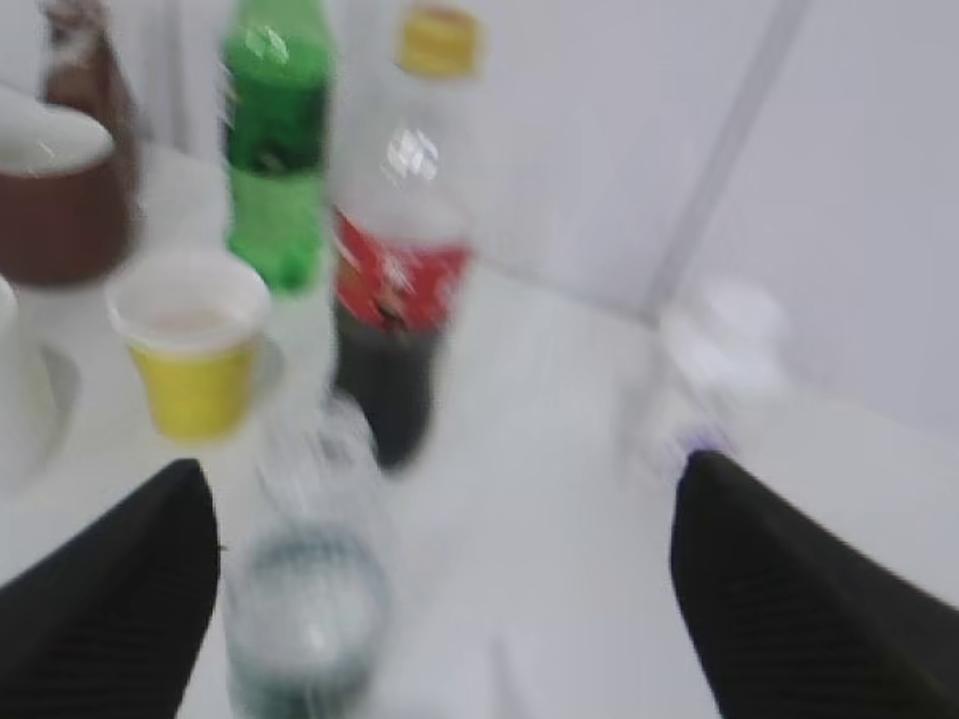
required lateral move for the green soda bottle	left
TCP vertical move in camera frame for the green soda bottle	up
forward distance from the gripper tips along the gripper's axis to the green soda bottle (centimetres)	39.8
